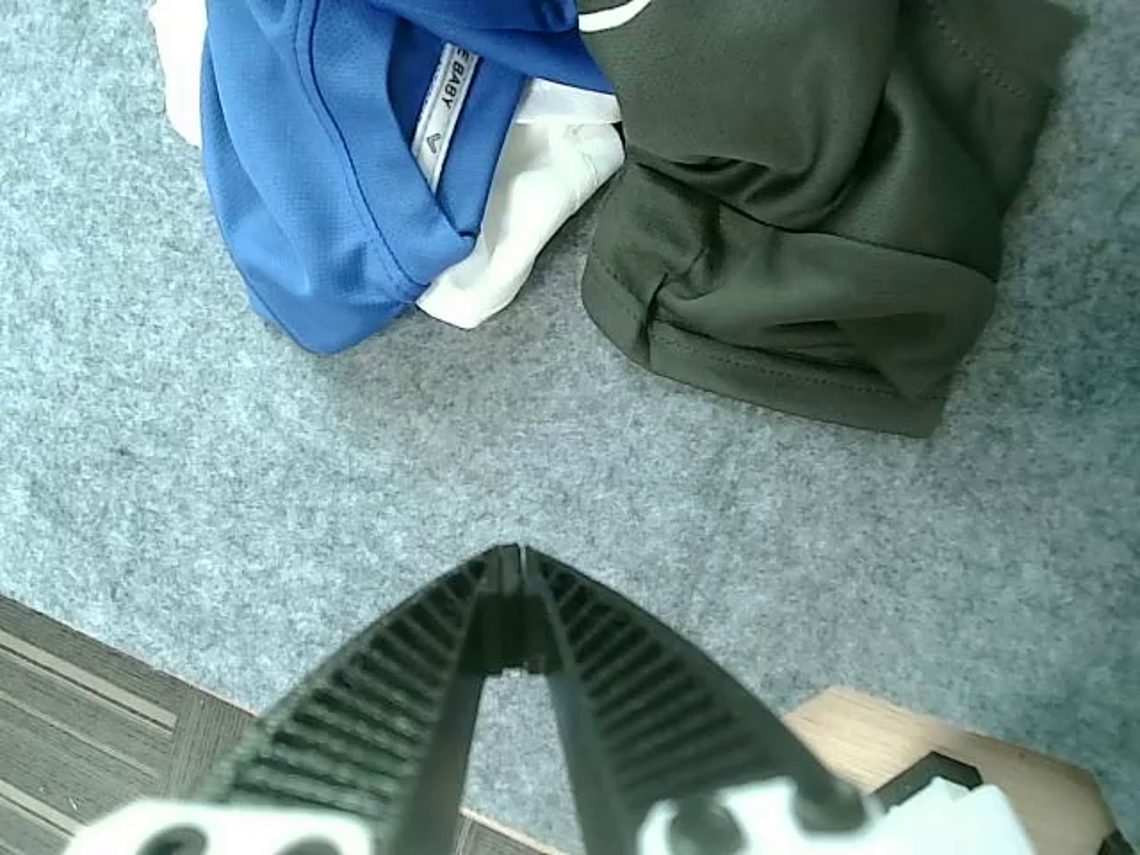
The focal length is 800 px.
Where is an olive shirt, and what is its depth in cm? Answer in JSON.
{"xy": [822, 196], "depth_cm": 20.6}
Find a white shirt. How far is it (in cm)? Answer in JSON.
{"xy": [519, 223], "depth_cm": 23.5}
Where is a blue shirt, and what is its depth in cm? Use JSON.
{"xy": [341, 161], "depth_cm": 22.2}
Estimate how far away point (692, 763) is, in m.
0.083
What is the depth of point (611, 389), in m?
0.255
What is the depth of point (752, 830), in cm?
7.3
